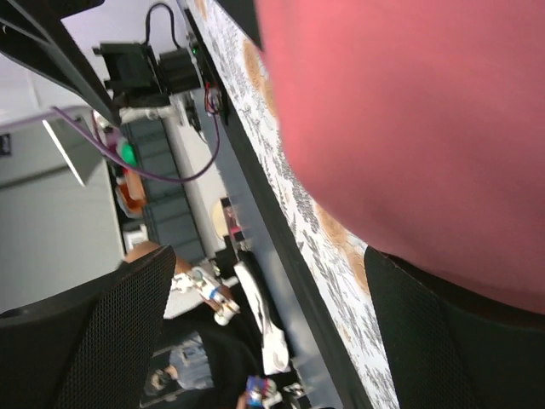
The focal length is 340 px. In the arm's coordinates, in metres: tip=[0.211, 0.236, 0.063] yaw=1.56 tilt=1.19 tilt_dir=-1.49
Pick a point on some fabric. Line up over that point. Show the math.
Fabric: pixel (410, 102)
Going straight down, the gripper lands at: (377, 212)
Offset right in the image ≈ 0.015 m
Offset up in the image ≈ 0.081 m
Image right, in the arm's axes = (cos(yaw), sin(yaw)) = (cos(1.56), sin(1.56)) = (0.011, 1.000)
Image up, in the arm's axes = (-sin(yaw), cos(yaw)) = (-1.000, 0.011)
Move = offset right * image right + offset up * image up = 0.015 * (0.011, 1.000) + 0.081 * (-1.000, 0.011) = (-0.081, 0.016) m
New position = tip + move = (0.211, 0.236) + (-0.081, 0.016) = (0.130, 0.252) m
Distance to move = sqrt((-0.081)^2 + 0.016^2) = 0.083 m
Lined up already (within 0.02 m)? 0.083 >= 0.02, so no
